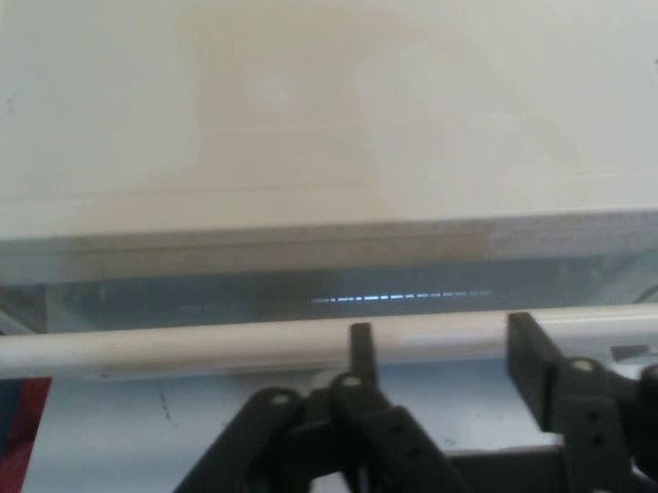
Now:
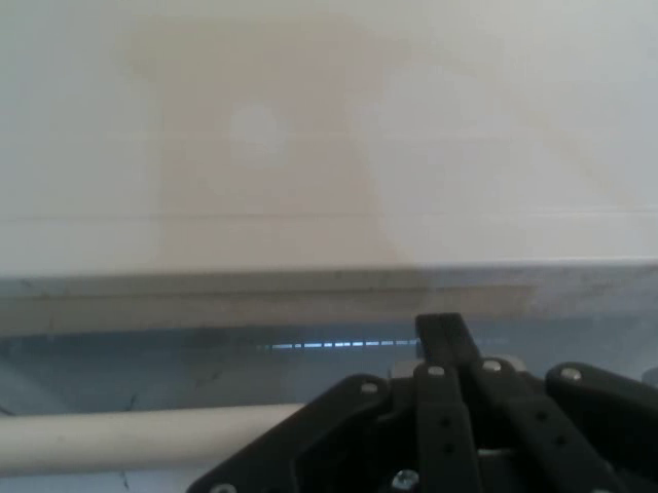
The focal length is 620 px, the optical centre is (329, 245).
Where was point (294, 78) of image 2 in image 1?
[275, 83]
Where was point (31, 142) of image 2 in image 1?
[82, 139]
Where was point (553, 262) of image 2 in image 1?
[466, 217]
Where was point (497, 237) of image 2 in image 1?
[424, 199]
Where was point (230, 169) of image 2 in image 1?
[226, 155]
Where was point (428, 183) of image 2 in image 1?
[374, 160]
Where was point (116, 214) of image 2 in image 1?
[145, 190]
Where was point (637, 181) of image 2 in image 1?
[537, 153]
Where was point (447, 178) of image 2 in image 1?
[389, 156]
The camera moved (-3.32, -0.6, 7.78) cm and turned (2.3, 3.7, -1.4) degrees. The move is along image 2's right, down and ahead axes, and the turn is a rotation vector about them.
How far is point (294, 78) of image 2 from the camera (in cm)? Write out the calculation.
In image 1: (275, 83)
Lens distortion: small
Corrected for the turn = (275, 83) rotated by (-2.3, -3.7, 1.4) degrees = (239, 106)
Disparity in x = 239 - 294 = -55 px
Pixels from centre = 239 - 329 = -90 px
Depth = (focal length · move right - pixels from centre · move ahead) / disparity = (620 · (-3.32) - (-90) · 7.78) / (-55) = (-2058.4 - (-700.2)) / (-55) = -1358.2 / (-55) = 24.7 cm
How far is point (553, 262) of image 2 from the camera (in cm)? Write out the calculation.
In image 1: (466, 217)
Lens distortion: small
Corrected for the turn = (466, 217) rotated by (-2.3, -3.7, 1.4) degrees = (425, 245)
Disparity in x = 425 - 553 = -128 px
Pixels from centre = 425 - 329 = 96 px
Depth = (focal length · move right - pixels from centre · move ahead) / disparity = (620 · (-3.32) - 96 · 7.78) / (-128) = (-2058.4 - 746.88) / (-128) = -2805.28 / (-128) = 21.9 cm
